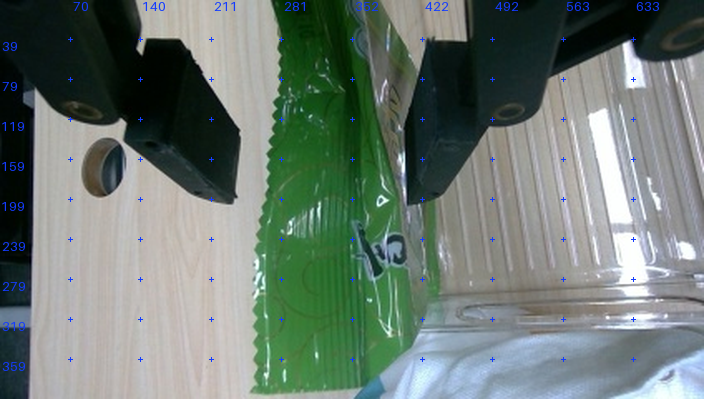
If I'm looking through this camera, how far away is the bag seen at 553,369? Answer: 10.5 centimeters
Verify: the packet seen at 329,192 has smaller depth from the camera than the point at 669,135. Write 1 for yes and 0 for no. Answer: 1
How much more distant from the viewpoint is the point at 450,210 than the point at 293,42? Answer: 14.1 centimeters
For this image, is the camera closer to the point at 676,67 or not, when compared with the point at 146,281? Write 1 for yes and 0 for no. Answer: 1
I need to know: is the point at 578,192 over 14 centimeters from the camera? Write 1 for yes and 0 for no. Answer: 1
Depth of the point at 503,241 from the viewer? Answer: 19.5 centimeters
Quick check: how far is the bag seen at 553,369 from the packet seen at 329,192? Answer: 8.6 centimeters
